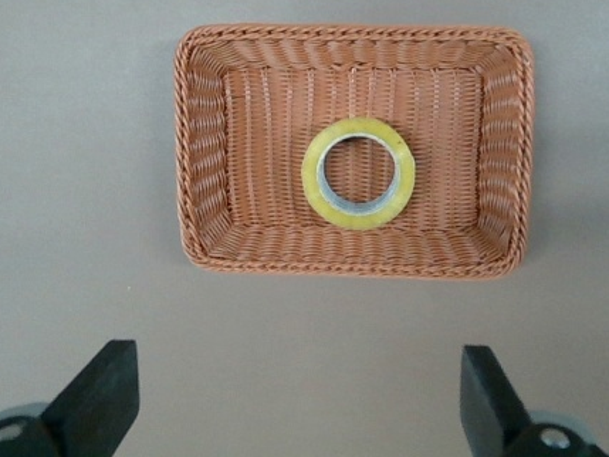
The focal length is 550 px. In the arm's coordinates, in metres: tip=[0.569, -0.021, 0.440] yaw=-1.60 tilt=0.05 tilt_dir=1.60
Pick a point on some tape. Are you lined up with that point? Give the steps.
Tape: pixel (348, 215)
Where the gripper would land: (347, 187)
Offset right in the image: about 0.002 m
Offset up in the image: about -0.021 m
Image right, in the arm's axes = (cos(yaw), sin(yaw)) = (cos(-1.60), sin(-1.60)) = (-0.029, -1.000)
Image up, in the arm's axes = (-sin(yaw), cos(yaw)) = (1.000, -0.029)
Move = offset right * image right + offset up * image up = 0.002 * (-0.029, -1.000) + (-0.021) * (1.000, -0.029) = (-0.021, -0.001) m
New position = tip + move = (0.569, -0.021) + (-0.021, -0.001) = (0.548, -0.022) m
Distance to move = sqrt((-0.021)^2 + (-0.001)^2) = 0.021 m
Lined up (within 0.02 m)? 0.021 >= 0.02, so no
